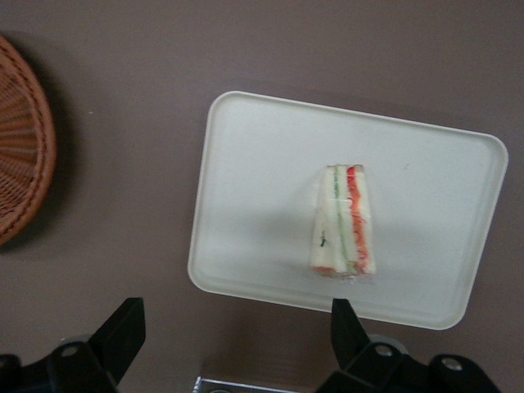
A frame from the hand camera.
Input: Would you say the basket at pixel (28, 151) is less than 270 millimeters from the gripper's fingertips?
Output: no
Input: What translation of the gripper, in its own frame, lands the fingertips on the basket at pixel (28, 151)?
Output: left: 291 millimeters, then up: 75 millimeters, then forward: 261 millimeters
